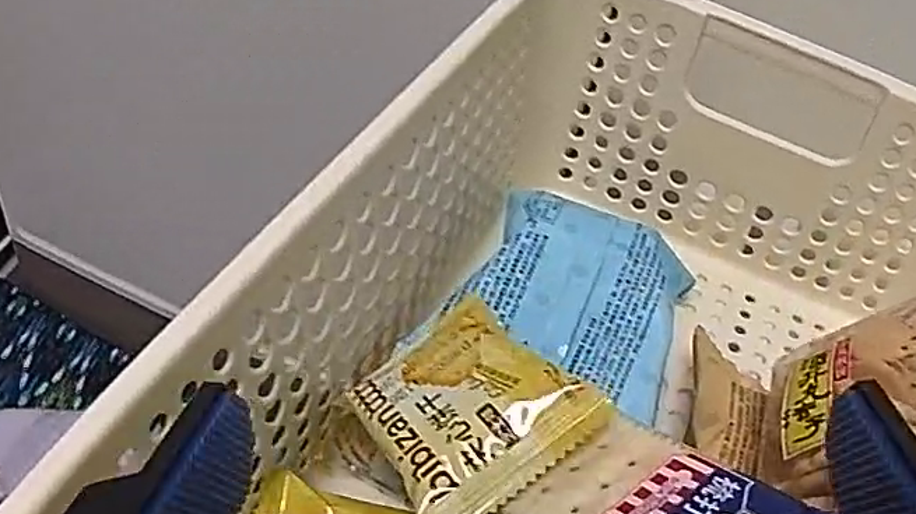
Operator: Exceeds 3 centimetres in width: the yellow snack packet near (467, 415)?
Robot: yes
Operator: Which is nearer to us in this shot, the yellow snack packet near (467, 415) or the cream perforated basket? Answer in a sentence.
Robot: Of the yellow snack packet near (467, 415) and the cream perforated basket, the shallower in depth is the yellow snack packet.
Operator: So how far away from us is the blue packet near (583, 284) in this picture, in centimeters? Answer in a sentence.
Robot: The blue packet near (583, 284) lies at roughly 27.4 centimetres from the camera.
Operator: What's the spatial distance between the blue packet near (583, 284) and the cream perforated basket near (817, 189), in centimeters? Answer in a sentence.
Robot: The estimated distance from the cream perforated basket near (817, 189) to the blue packet near (583, 284) is 9.9 centimetres.
